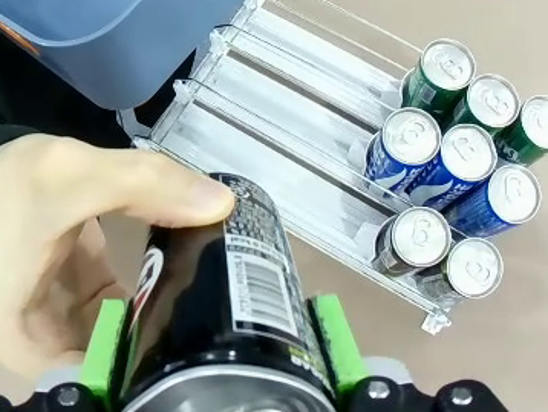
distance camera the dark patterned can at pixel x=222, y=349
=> Approx. 10.6cm.
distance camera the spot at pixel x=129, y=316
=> Approx. 14.0cm.
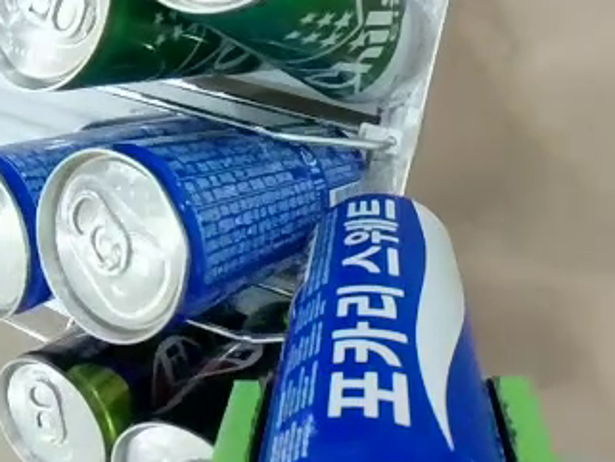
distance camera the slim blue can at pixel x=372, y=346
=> Approx. 13.0cm.
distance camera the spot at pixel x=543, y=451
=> Approx. 11.7cm.
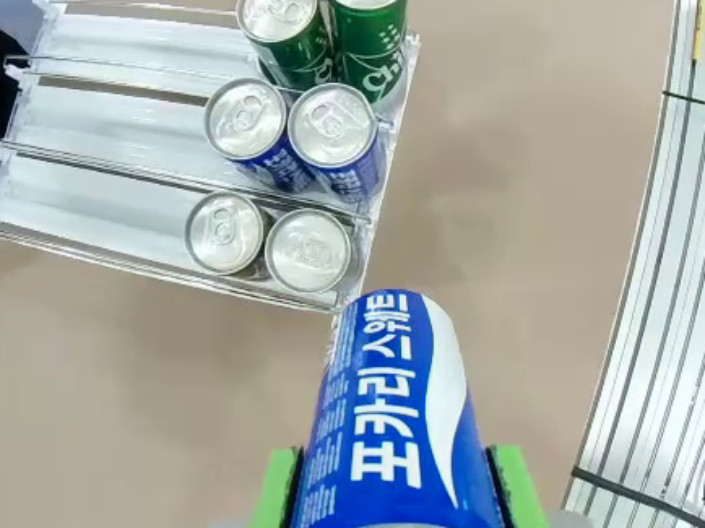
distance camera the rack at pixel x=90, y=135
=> Approx. 49.4cm.
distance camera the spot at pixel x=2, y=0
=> Approx. 151.0cm.
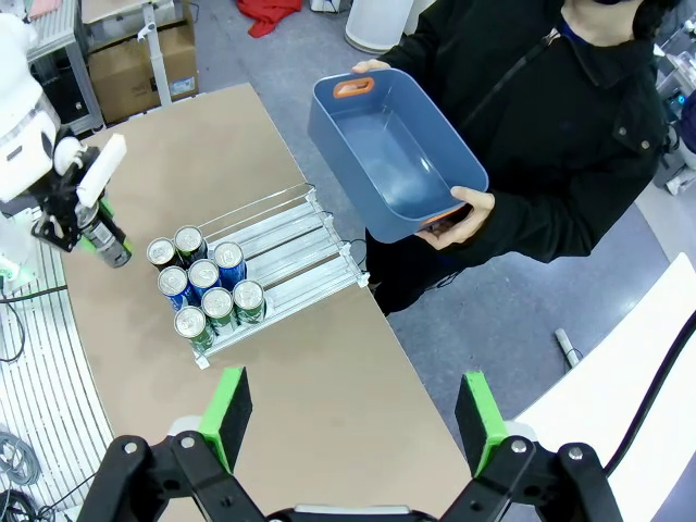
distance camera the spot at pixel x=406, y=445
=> Approx. 70.8cm.
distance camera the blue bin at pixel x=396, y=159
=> Approx. 68.5cm.
